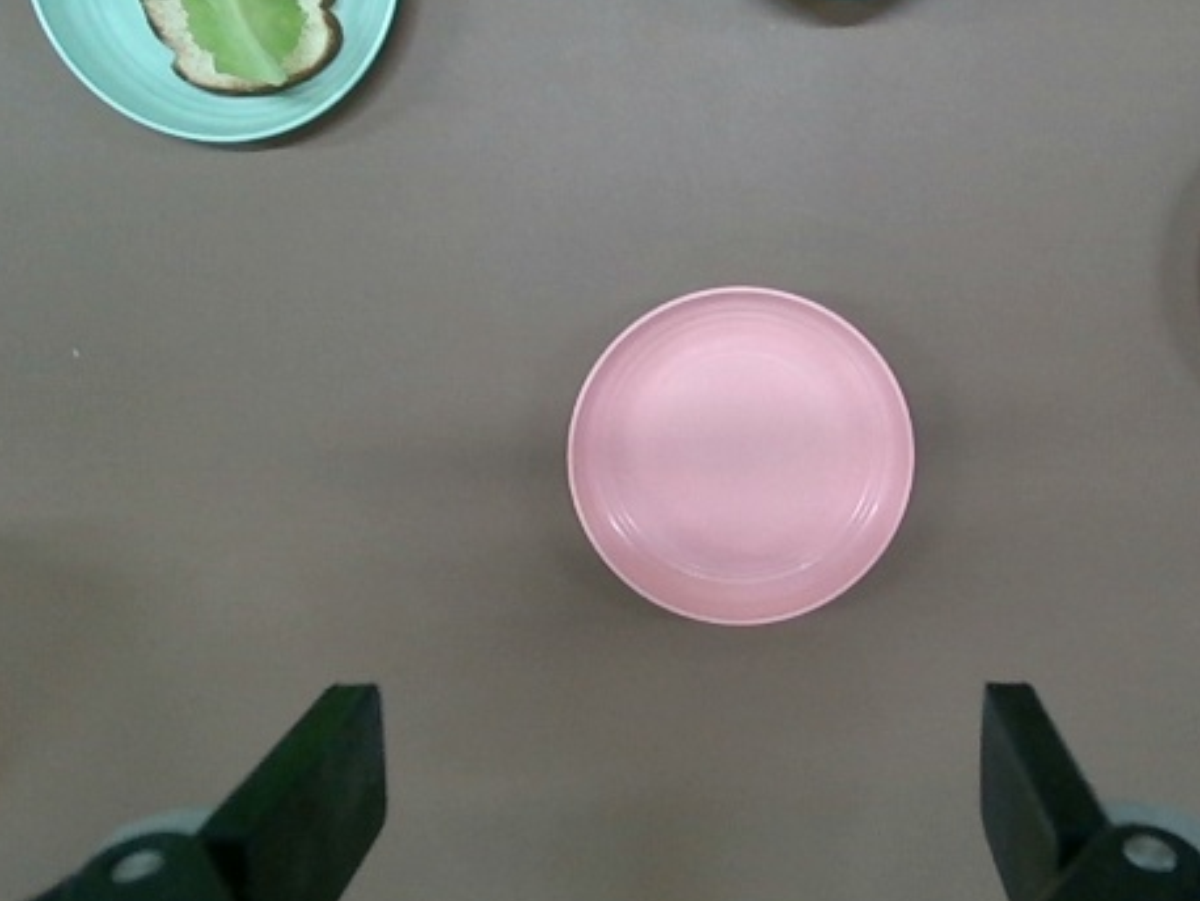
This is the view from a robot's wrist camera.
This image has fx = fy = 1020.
Q1. Which way in the image, up or down, should the robot move the green plate located at (x=87, y=3) to put it at the pink plate located at (x=737, y=443)?
A1. down

Q2. Horizontal position check: is the green plate located at (x=87, y=3) right or left of the pink plate located at (x=737, y=443) in the image?
A2. left

Q3. The pink plate located at (x=737, y=443) wider than 0.1 m? Write 1 for yes and 0 for no.
A3. 1

